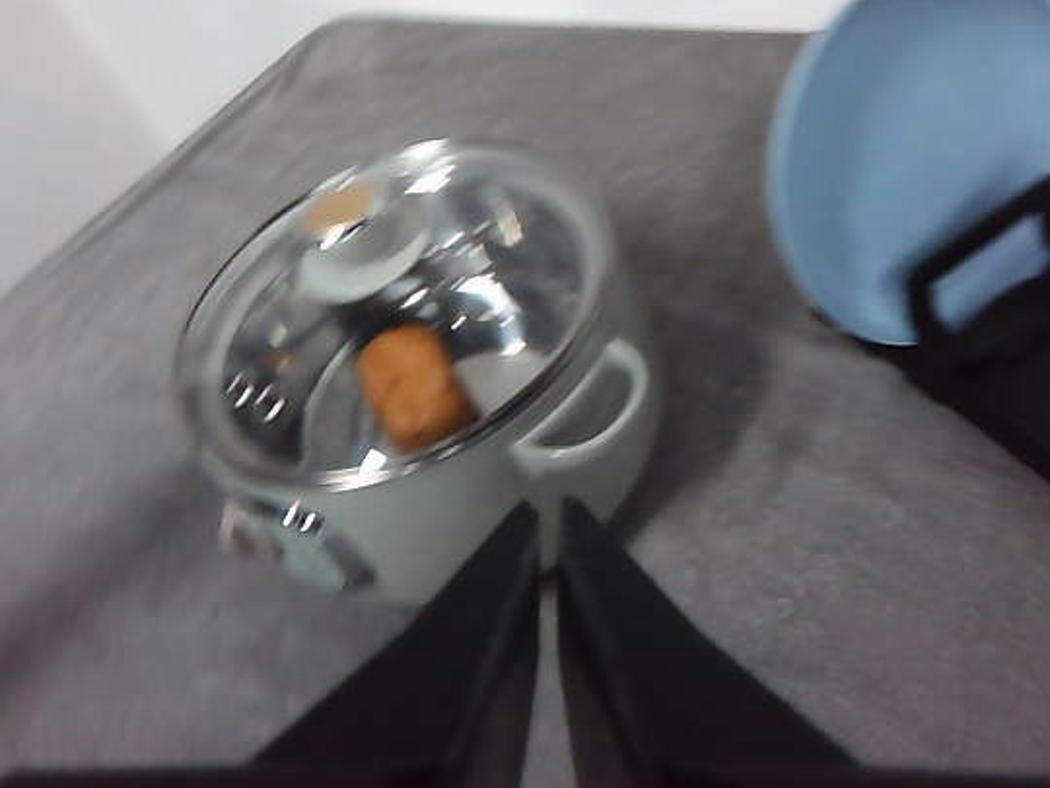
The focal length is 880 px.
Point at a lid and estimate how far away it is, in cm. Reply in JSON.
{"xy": [471, 242], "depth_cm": 53.4}
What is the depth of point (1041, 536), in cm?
41.3
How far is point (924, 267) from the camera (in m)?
0.45
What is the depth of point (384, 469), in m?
0.38
